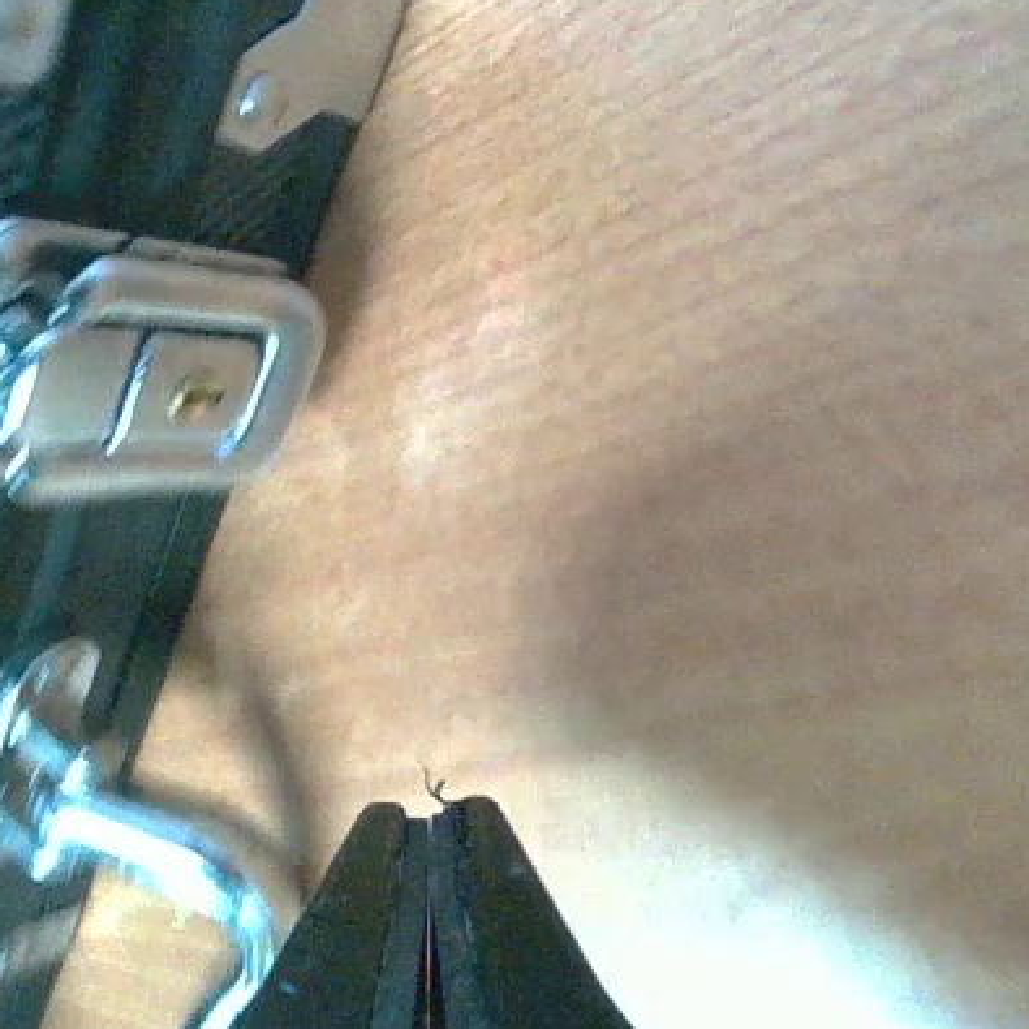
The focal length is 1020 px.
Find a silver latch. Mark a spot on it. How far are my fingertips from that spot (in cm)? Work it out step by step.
Where the fingertips would meet: at (426, 850), depth ≈ 9.5 cm
Silver latch: at (110, 366), depth ≈ 9.7 cm
Ahead = object depth − fingertip depth = 9.7 − 9.5 = 0.2 cm
Right of the fingertips ≈ -3.0 cm
Down from the fingertips ≈ -4.5 cm
Straight-line distance = √(ahead² + right² + down²) = √(0.2² + (-3.0)² + (-4.5)²) = 5.4 cm
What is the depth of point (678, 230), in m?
0.097
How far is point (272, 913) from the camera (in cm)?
12.2
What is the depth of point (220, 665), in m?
0.141
